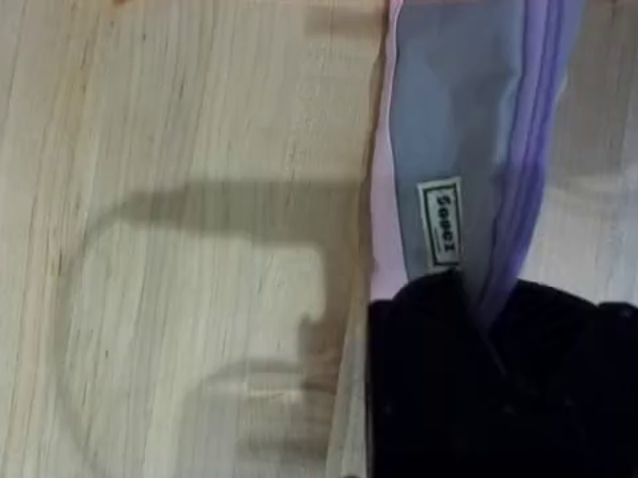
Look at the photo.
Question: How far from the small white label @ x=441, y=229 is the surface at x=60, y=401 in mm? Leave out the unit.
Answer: 206

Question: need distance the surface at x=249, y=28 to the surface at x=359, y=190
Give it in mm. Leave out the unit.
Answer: 101

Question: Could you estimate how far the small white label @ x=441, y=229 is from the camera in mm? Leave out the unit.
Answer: 182

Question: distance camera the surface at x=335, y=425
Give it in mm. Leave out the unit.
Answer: 252

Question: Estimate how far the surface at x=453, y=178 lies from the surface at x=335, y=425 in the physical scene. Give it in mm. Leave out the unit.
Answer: 147

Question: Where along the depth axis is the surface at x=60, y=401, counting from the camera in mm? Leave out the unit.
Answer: 250

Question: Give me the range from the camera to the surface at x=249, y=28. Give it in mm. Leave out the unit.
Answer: 254

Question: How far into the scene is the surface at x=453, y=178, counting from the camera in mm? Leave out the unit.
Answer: 178

